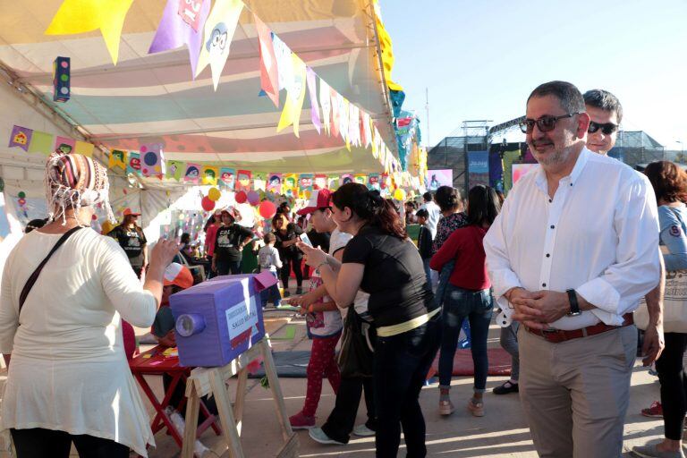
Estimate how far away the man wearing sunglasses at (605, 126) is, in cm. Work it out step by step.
Opposite edges: (602, 89), (606, 155)
Physical size ≈ 35.2 cm
Size in the image = √((606 − 602)² + (155 − 89)²) = 66 px
Focal length ≈ 500 px
Depth = focal length × physical size / size in the image = 500 × 35.2 / 66 = 266.7 cm
